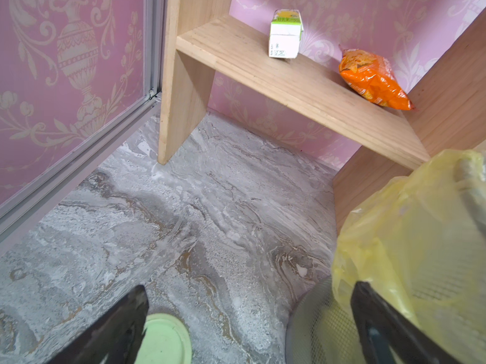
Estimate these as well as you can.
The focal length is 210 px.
Which way should the wallpaper at 48,49 slide to reach the farther side edge of the photo, right or left? -> right
If I stand where the camera is, which way do I move my hand to go from the pale green lid at 166,341 to the wallpaper at 48,49, right or left? -> left
Would lifting the pale green lid at 166,341 straight up in the picture leave it on the right side of the image? -> no
